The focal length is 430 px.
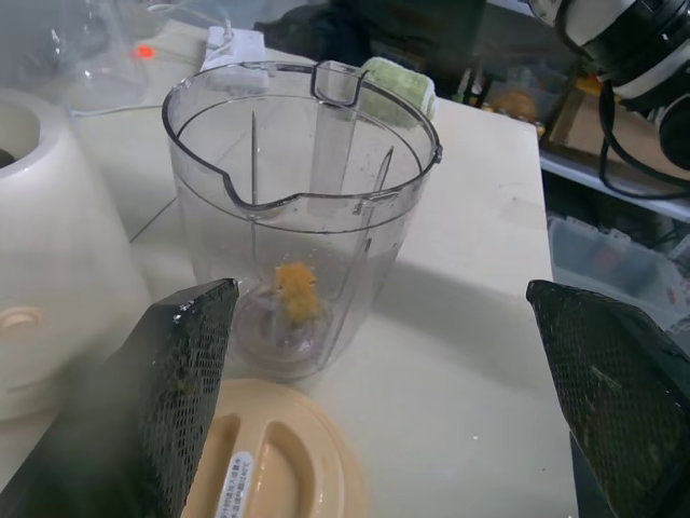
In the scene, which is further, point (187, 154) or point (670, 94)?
point (670, 94)

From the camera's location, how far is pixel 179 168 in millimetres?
174

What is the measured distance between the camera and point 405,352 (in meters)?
0.331

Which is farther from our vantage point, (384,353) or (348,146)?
(384,353)

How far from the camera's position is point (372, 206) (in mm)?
170

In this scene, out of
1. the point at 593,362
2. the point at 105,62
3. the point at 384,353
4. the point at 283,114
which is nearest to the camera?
the point at 593,362

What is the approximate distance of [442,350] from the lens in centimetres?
33.8

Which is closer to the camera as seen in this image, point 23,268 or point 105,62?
point 23,268

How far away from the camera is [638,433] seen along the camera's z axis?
2.48 inches

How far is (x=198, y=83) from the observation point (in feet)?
0.693

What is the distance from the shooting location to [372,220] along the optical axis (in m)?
0.178

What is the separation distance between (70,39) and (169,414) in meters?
0.573

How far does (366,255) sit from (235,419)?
0.130m

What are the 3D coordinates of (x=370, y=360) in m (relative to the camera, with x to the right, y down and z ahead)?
(0.021, 0.076, 0.319)

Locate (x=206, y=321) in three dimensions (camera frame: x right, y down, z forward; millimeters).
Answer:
(-25, 12, 79)

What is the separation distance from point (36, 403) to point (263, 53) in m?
0.581

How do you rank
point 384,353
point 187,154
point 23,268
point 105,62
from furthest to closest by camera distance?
1. point 105,62
2. point 384,353
3. point 23,268
4. point 187,154

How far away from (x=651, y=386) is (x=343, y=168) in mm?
232

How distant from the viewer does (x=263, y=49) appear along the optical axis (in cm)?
67.4

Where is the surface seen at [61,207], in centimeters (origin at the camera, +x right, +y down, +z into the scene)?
(-13.7, -2.5, 20.7)

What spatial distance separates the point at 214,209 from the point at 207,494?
0.149m

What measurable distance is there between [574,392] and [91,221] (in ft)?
0.760

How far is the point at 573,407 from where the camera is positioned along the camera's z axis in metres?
0.080
